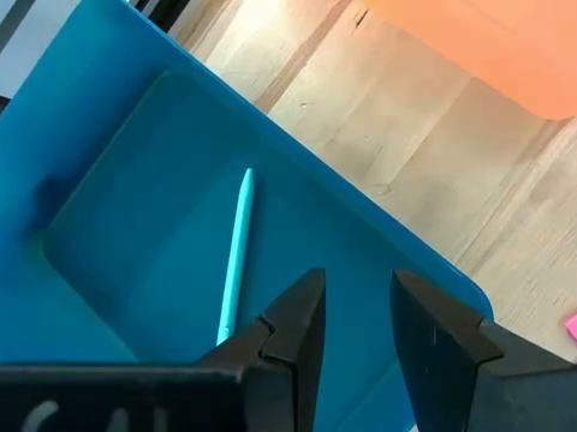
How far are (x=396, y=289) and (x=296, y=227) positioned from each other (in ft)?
0.477

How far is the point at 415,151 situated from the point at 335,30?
0.092m

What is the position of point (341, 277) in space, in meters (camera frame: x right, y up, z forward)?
(0.032, -0.037, 0.227)

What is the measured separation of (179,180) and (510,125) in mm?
205

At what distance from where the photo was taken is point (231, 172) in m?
0.253

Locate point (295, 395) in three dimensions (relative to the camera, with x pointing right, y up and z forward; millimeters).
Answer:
(1, -26, 56)

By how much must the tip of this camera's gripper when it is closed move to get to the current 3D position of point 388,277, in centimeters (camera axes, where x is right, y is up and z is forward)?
(3.6, -1.6, 11.1)

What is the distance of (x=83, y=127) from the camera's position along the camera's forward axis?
0.260 meters

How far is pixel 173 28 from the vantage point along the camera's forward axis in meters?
0.274

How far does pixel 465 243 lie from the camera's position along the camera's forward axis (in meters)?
0.209

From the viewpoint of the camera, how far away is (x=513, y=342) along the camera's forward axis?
0.062m

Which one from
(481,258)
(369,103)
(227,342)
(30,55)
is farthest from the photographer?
(30,55)

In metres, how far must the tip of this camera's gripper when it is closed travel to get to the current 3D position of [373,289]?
0.119

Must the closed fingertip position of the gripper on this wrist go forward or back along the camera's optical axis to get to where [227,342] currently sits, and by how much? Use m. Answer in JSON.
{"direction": "back", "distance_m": 0.042}

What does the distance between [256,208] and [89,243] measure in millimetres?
125

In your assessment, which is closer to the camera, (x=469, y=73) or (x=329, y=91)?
(x=469, y=73)

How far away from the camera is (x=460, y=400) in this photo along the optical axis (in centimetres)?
6.2

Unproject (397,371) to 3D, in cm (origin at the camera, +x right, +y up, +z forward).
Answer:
(6.2, -8.9, 21.5)

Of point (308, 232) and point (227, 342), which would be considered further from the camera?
point (308, 232)

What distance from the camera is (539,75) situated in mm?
203

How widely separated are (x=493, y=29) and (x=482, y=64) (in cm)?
2.1

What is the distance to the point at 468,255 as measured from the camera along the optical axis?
20.8cm

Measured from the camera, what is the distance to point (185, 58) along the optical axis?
202 millimetres

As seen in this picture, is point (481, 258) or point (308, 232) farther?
point (308, 232)

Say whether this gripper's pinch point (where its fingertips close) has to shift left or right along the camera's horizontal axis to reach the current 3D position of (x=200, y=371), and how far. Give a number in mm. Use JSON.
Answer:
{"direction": "left", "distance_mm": 29}

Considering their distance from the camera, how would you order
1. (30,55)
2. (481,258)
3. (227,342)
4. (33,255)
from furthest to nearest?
1. (30,55)
2. (33,255)
3. (481,258)
4. (227,342)

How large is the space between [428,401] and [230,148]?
0.676 feet
